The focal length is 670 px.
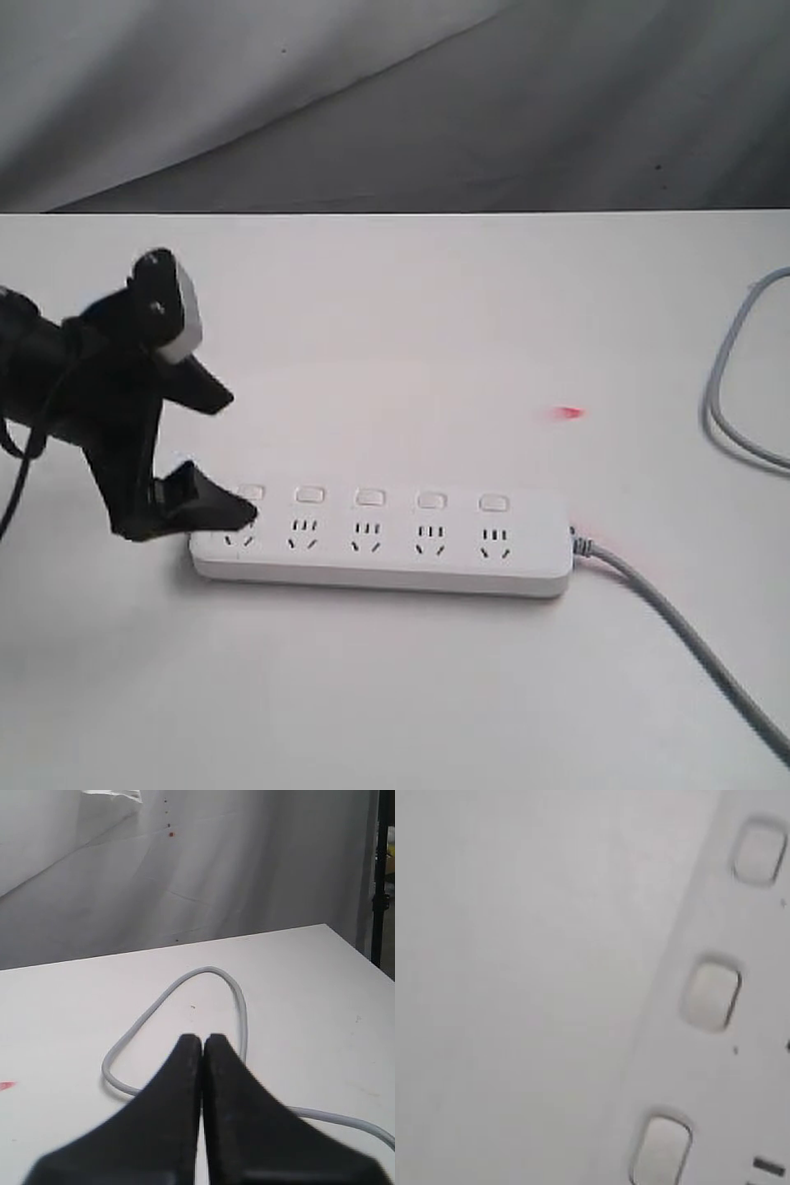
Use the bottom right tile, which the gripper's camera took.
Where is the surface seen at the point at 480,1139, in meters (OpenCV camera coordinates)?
(-0.033, 0.045, 0.205)

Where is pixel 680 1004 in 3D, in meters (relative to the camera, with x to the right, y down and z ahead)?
(0.024, 0.005, 0.180)

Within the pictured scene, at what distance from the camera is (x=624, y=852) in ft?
0.756

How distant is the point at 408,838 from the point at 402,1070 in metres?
0.081

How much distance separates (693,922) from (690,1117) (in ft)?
0.180

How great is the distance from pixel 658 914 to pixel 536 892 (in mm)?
42

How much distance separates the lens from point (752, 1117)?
0.166m

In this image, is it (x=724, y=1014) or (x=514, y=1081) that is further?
(x=514, y=1081)

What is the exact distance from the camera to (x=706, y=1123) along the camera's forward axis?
16.7cm

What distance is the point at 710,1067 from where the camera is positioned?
6.77 inches

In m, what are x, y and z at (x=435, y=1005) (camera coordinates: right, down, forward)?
(-0.050, 0.006, 0.220)

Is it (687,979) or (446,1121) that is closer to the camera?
(687,979)

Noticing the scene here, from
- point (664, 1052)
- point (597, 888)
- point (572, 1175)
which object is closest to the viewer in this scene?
point (664, 1052)

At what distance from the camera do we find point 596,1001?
214 mm

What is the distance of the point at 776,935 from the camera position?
0.595ft

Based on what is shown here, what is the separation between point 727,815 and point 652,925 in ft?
0.141

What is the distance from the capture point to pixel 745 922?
0.605 ft

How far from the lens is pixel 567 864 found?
231 millimetres

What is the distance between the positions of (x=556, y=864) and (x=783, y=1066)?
10.7 cm

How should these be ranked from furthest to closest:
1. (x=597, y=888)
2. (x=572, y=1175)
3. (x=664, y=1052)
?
(x=597, y=888) > (x=572, y=1175) > (x=664, y=1052)

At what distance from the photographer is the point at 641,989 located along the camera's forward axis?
21.4 cm

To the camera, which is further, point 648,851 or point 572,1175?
point 648,851

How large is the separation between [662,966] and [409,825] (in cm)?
11.2
